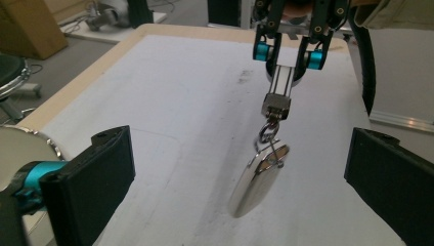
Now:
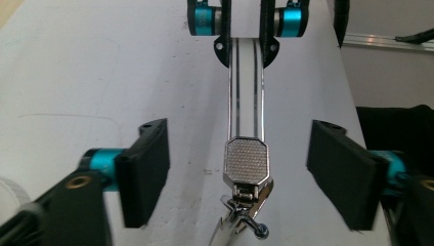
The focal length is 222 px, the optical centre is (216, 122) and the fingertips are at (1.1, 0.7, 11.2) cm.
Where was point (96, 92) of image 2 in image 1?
[167, 118]
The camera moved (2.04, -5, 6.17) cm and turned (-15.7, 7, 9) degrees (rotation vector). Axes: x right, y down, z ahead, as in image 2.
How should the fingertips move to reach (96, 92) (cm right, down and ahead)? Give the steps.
In image 1: (167, 118)
Lens distortion: small
Without the rotation = (167, 118) rotated by (15.7, -7, -9) degrees = (130, 65)
Disparity in x = 130 - 96 = 34 px
Pixels from centre = 130 - 216 = -86 px
Depth = (focal length × move right - pixels from centre × move ahead) / disparity = (222 × 2.04 - (-86) × 6.17) / 34 = (452.88 - (-530.62)) / 34 = 983.5 / 34 = 28.9 cm
Right of the camera = (x - centre x) × depth / focal length = (96 - 216) × 28.9 / 222 = -15.6 cm
Down from the camera = (y - centre y) × depth / focal length = (92 - 122) × 28.9 / 222 = -3.9 cm
Offset = (right, down, depth) - fingertips = (-15.6, -3.9, 28.9) - (1.1, 0.7, 11.2) = (-16.7, -4.6, 17.7) cm
Is that point where the fingertips would close? no
